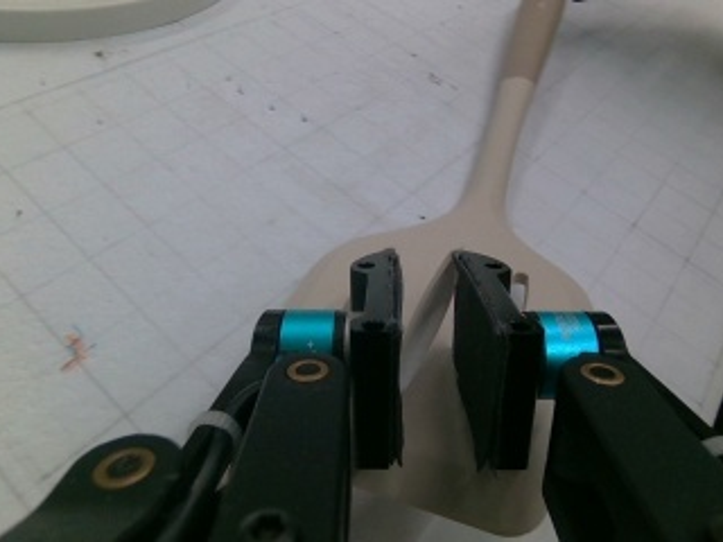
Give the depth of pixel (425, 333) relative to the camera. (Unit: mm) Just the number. 142
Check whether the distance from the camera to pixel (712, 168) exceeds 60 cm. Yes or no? no
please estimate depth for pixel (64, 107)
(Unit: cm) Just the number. 18.5
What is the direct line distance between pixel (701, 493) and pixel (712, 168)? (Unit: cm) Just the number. 23.7
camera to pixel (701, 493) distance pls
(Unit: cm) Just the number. 4.8
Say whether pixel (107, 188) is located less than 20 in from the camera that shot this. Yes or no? yes
